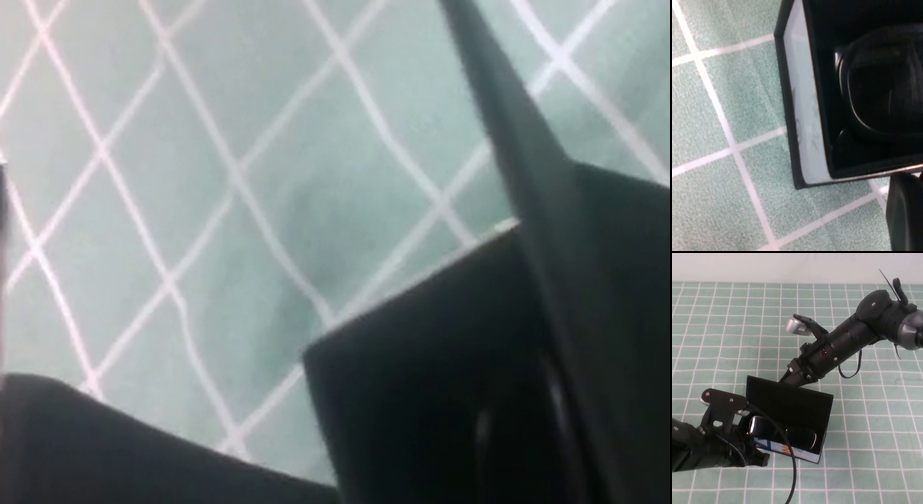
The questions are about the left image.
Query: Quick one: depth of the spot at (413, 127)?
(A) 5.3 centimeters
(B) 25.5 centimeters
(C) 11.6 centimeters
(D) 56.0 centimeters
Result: (B)
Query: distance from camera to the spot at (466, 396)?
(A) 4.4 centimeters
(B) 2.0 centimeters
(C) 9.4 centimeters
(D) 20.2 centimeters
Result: (D)
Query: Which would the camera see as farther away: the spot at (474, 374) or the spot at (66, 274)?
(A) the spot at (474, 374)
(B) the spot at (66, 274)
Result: (B)
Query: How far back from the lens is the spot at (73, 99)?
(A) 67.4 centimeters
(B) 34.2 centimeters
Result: (B)
